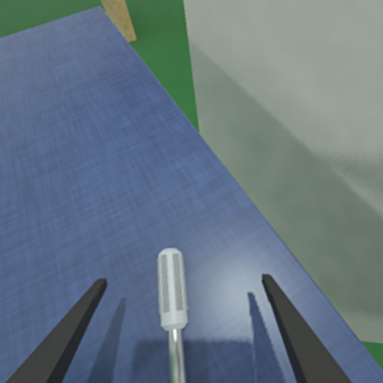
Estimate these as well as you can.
(1) Determine the displacement, expressed in the gripper frame, that brings the fingertips to the screwdriver.
Solution: Left 1 cm, then down 3 cm, then forward 1 cm
